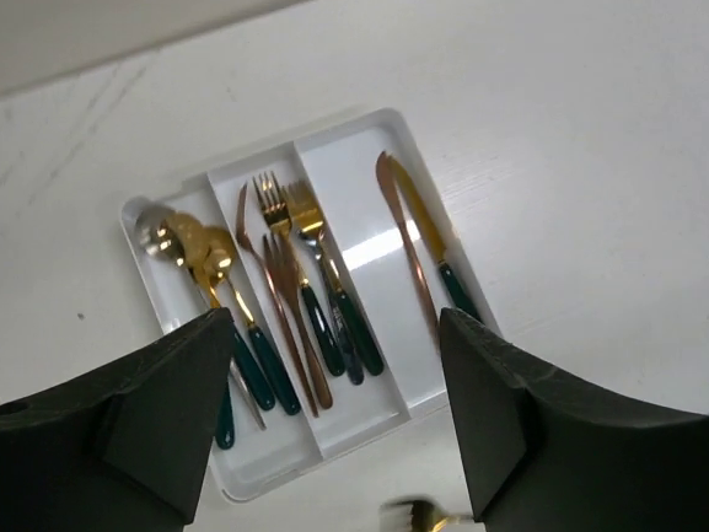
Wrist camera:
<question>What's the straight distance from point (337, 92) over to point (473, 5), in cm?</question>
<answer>The distance is about 18.0 centimeters.</answer>
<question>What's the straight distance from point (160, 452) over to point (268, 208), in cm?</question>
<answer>The distance is about 35.4 centimeters.</answer>
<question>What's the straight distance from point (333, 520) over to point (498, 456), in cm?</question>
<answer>The distance is about 38.1 centimeters.</answer>
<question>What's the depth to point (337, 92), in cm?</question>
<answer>Somewhere near 47.0 centimeters.</answer>
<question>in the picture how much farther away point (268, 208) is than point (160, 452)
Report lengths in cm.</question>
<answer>The gap is 34.0 centimeters.</answer>
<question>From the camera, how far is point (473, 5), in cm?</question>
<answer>Looks like 50.4 centimeters.</answer>
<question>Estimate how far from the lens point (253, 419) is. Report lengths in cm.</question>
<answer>Estimated at 41.3 centimeters.</answer>
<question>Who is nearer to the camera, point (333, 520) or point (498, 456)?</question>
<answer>It's point (498, 456).</answer>
